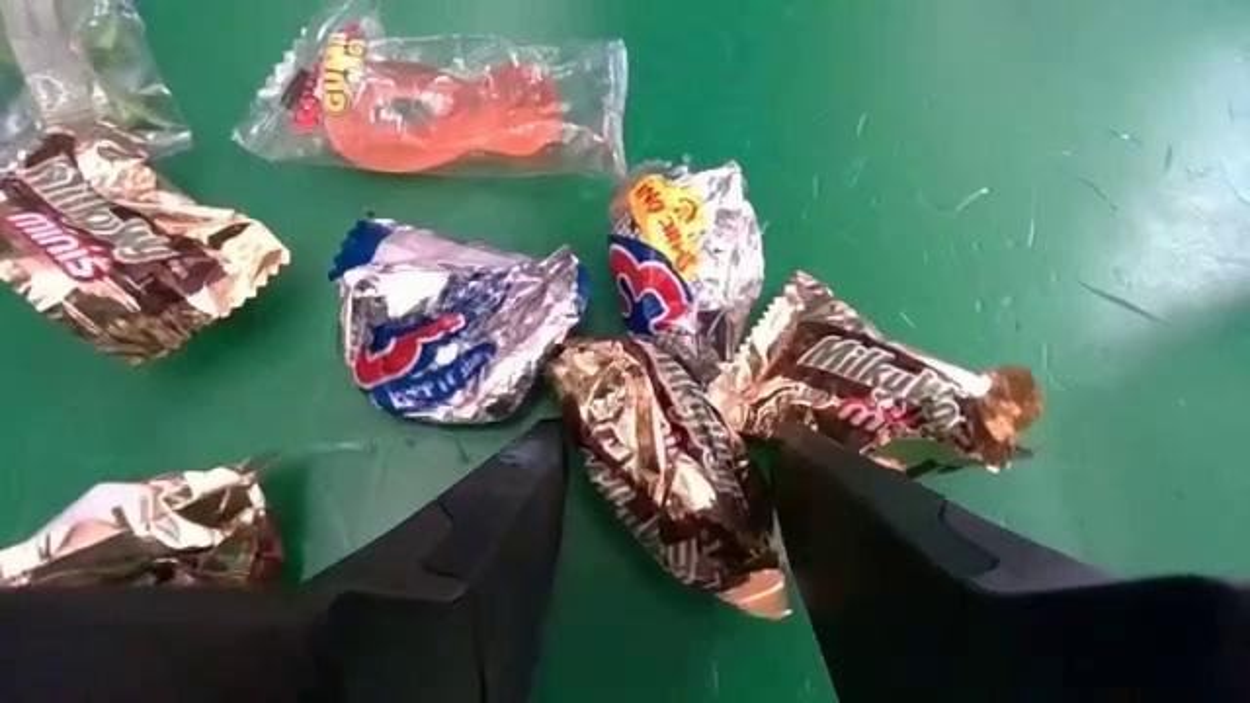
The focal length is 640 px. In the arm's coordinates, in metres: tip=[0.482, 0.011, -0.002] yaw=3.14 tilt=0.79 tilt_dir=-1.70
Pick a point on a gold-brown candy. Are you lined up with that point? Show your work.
Gold-brown candy: at (661, 454)
Spot straight below the gripper: (684, 459)
Offset right in the picture ~ -0.007 m
Offset up in the picture ~ -0.004 m
Picture right, in the arm's axes = (cos(yaw), sin(yaw)) = (cos(3.14), sin(3.14)) = (-1.000, 0.002)
Picture up, in the arm's axes = (-sin(yaw), cos(yaw)) = (-0.002, -1.000)
Move = offset right * picture right + offset up * picture up = -0.007 * (-1.000, 0.002) + (-0.004) * (-0.002, -1.000) = (0.007, 0.004) m
Goal = tip + move = (0.482, 0.011) + (0.007, 0.004) = (0.489, 0.015) m
Length of the move = sqrt(0.007**2 + 0.004**2) = 0.008 m
Lined up (within 0.02 m)? 0.008 < 0.02, so yes
